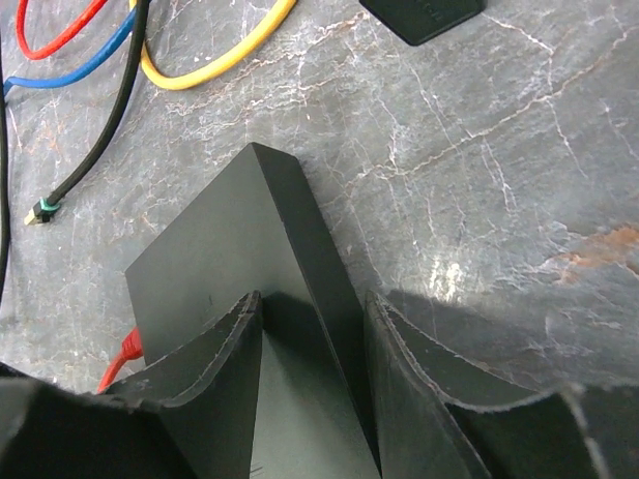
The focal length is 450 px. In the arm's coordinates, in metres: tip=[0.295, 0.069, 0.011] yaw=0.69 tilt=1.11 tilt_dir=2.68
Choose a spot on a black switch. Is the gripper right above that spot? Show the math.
Black switch: at (416, 20)
Spot straight below the gripper: (315, 301)
Error right in the image ≈ 0.037 m
Error up in the image ≈ 0.086 m
Image right, in the arm's axes = (cos(yaw), sin(yaw)) = (cos(0.69), sin(0.69)) = (0.771, 0.637)
Image up, in the arm's axes = (-sin(yaw), cos(yaw)) = (-0.637, 0.771)
Move = error right * image right + error up * image up = 0.037 * (0.771, 0.637) + 0.086 * (-0.637, 0.771) = (-0.026, 0.090) m
New position = tip + move = (0.295, 0.069) + (-0.026, 0.090) = (0.269, 0.159) m
Distance to move = sqrt((-0.026)^2 + 0.090^2) = 0.094 m
Lined up (within 0.02 m)? 0.094 >= 0.02, so no
